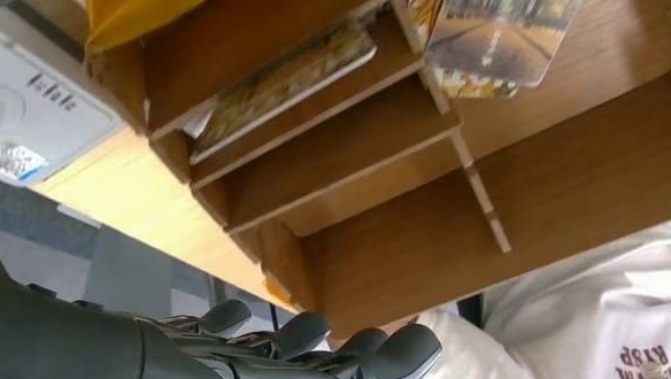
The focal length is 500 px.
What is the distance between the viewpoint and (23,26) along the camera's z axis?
0.194 meters

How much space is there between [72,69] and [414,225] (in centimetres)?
17.7

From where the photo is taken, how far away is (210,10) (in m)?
0.193

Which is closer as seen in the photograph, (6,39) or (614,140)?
(6,39)

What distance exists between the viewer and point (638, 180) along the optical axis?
22.5cm

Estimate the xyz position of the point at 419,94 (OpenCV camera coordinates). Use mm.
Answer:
(32, -36, 196)

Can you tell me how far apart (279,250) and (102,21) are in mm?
131

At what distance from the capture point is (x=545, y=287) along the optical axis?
0.744 meters

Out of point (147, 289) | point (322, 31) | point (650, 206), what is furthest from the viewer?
point (147, 289)

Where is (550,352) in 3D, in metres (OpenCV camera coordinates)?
(0.272, 0.207, 0.640)

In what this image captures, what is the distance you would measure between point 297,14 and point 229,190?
0.083 m

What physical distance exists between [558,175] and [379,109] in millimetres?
97

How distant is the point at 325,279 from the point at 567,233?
116 mm

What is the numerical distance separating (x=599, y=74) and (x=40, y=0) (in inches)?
9.86

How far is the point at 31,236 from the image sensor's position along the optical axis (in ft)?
5.434

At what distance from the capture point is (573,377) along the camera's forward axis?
2.004ft

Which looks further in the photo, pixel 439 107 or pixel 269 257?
pixel 269 257

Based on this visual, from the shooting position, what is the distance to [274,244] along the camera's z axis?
244 mm

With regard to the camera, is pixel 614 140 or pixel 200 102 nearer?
pixel 200 102

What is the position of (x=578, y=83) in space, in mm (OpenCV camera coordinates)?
(109, -48, 239)

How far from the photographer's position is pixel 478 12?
0.212 metres

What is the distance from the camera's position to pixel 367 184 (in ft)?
0.847

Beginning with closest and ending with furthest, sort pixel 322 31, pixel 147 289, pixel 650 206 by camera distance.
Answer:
pixel 322 31, pixel 650 206, pixel 147 289
